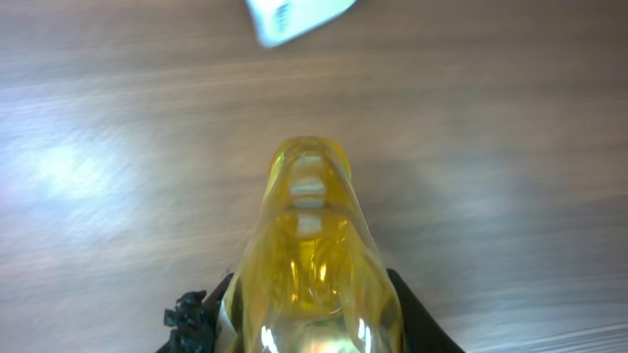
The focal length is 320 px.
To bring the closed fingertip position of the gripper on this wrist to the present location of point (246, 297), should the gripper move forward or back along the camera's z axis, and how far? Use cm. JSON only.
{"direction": "back", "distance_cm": 2.3}

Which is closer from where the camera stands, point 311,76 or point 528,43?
point 311,76

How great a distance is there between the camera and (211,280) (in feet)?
0.83

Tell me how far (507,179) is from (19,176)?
0.40 m

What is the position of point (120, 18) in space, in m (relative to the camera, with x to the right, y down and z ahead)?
(-0.156, -0.127, 0.252)

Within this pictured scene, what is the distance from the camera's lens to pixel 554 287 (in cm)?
28.7

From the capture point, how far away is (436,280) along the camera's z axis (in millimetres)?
275

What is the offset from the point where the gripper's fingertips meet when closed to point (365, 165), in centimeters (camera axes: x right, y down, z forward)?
(4.4, -4.4, 17.5)

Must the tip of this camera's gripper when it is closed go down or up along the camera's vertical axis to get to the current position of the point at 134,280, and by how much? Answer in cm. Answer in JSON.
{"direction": "down", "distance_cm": 4.8}

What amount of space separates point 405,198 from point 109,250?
243 mm

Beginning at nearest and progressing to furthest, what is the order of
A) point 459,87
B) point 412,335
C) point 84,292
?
point 412,335 < point 84,292 < point 459,87

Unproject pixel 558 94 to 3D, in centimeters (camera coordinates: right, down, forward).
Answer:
(22.6, -7.6, 29.2)

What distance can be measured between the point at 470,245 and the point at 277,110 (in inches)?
8.05

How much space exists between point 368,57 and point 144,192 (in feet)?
0.71

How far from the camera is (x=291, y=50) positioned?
0.27 m

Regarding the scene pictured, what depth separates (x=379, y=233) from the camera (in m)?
0.27

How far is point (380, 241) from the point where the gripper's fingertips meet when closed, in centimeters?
18.5

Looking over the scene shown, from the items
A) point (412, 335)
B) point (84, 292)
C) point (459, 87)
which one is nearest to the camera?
point (412, 335)

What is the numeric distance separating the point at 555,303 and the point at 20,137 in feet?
1.55

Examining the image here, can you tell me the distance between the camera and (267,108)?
0.863 ft

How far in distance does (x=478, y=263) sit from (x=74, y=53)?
0.38 metres

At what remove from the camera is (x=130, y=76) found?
0.25 meters

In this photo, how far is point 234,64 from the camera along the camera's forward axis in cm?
26.1

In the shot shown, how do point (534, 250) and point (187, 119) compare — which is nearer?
point (187, 119)

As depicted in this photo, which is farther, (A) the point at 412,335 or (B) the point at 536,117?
(B) the point at 536,117

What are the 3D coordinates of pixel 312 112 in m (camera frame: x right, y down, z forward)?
(-0.002, -0.054, 0.267)

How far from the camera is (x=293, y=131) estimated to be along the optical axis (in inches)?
10.42
